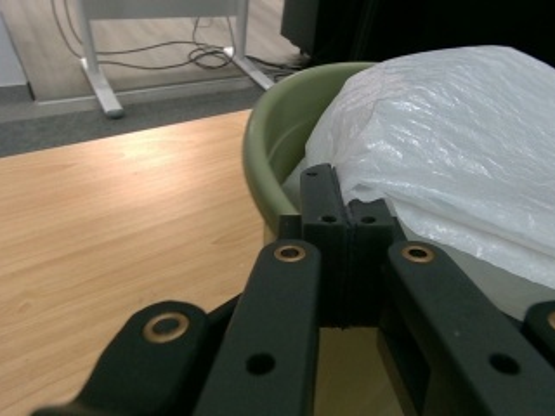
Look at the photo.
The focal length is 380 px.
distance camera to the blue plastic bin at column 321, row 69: can't see any blue plastic bin
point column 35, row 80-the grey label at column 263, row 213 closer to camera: no grey label in this image
